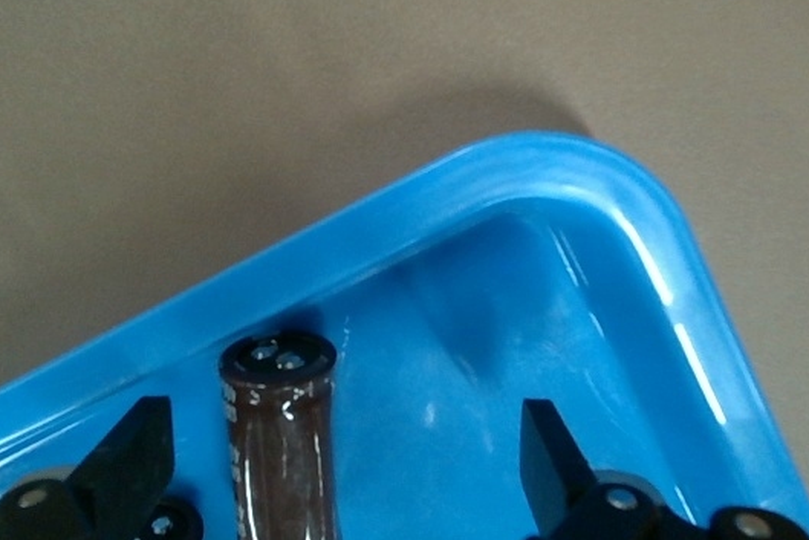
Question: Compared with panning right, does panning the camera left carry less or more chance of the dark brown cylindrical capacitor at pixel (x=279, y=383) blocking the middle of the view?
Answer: more

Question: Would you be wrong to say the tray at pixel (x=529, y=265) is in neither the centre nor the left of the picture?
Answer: no

